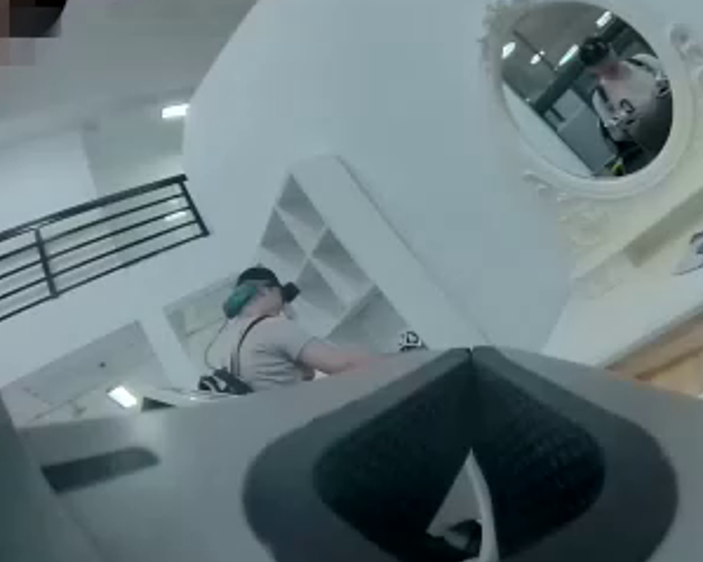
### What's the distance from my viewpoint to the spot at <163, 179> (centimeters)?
365 cm.

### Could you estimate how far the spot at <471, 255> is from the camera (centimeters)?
134 cm.

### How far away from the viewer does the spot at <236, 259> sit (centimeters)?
334 cm.

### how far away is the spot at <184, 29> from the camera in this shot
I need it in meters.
4.08 m.

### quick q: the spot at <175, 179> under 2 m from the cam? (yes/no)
No.

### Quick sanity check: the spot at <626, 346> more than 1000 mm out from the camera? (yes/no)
No.

